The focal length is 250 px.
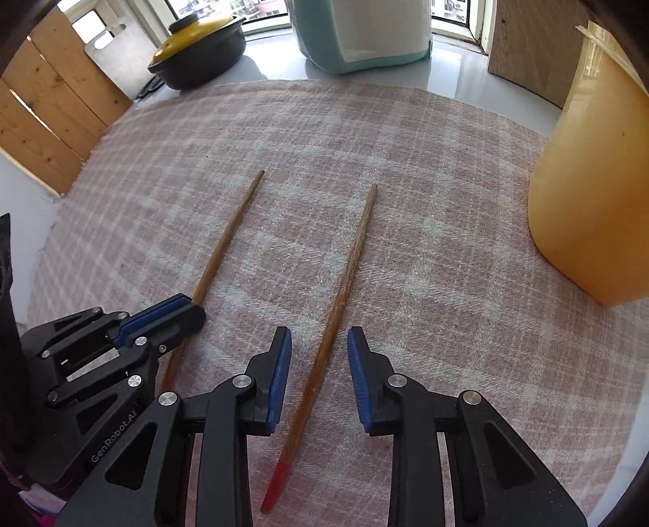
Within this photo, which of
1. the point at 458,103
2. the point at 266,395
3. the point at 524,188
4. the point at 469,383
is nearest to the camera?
the point at 266,395

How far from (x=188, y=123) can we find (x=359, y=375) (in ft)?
1.012

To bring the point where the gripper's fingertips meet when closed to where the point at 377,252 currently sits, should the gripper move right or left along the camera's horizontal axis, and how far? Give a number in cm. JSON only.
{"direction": "right", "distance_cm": 3.1}

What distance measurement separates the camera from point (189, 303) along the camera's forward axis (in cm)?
14.3

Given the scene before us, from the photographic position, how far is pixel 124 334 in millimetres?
106

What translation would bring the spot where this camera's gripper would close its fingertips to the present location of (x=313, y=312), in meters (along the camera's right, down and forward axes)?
(-0.004, -0.013, 0.006)

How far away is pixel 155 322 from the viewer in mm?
115

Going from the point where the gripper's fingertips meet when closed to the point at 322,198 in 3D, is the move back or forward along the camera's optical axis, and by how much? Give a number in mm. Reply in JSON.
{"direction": "forward", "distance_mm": 28}

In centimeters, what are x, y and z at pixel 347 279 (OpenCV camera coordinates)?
(1.5, 0.5, 13.5)

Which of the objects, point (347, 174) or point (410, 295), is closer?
point (410, 295)

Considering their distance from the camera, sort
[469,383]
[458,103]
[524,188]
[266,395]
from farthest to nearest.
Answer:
1. [458,103]
2. [524,188]
3. [469,383]
4. [266,395]

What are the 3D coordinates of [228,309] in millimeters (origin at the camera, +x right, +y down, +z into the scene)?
(-56, 24, 146)

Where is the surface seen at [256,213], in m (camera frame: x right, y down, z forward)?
(-0.043, -0.038, 0.163)

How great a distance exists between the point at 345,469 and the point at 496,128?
0.274m

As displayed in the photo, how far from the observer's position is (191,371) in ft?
0.452

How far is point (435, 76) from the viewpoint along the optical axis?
0.614 feet

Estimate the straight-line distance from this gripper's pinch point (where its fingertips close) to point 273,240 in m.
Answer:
0.067

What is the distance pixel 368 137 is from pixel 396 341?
0.144 meters

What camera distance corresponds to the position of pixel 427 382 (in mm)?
112

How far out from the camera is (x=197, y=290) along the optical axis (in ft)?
0.500

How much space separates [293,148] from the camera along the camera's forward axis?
177 mm

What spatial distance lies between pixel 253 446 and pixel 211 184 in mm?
192

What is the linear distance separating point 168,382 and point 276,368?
10.8 cm

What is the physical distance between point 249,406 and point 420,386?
2.26 inches

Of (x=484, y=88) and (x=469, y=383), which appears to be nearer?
(x=469, y=383)

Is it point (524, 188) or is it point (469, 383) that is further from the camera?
point (524, 188)

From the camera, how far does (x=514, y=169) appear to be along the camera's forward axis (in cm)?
13.6
